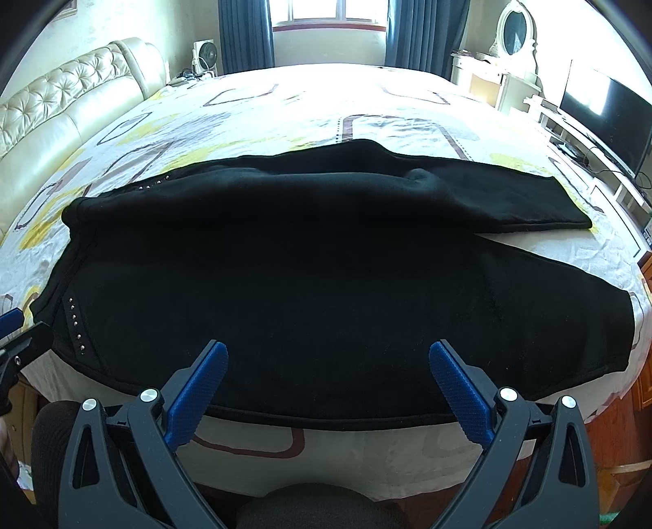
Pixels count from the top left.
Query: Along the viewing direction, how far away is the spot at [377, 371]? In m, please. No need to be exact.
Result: About 0.15 m
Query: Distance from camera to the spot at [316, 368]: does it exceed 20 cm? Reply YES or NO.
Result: NO
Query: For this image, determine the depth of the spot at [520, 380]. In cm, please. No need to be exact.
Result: About 13 cm
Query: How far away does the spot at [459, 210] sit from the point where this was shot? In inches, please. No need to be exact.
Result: About 8 in
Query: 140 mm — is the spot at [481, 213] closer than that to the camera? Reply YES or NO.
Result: NO
